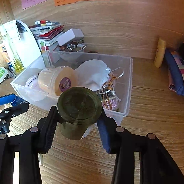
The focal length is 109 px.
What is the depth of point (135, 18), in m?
0.270
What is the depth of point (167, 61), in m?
0.241
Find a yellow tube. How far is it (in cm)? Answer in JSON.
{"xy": [160, 52], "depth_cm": 25.9}
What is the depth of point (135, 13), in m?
0.258
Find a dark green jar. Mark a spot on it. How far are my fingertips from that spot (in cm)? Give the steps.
Where the fingertips would meet: pixel (77, 112), depth ≈ 12.9 cm
Dark green jar: pixel (79, 104), depth ≈ 9.6 cm
Forward = object depth - fingertip depth = 9.6 - 12.9 = -3.3 cm
Right of the fingertips ≈ 0.2 cm
Down from the fingertips ≈ -1.7 cm
Total distance = sqrt(forward^2 + right^2 + down^2) = sqrt((-3.3)^2 + 0.2^2 + (-1.7)^2) = 3.7 cm
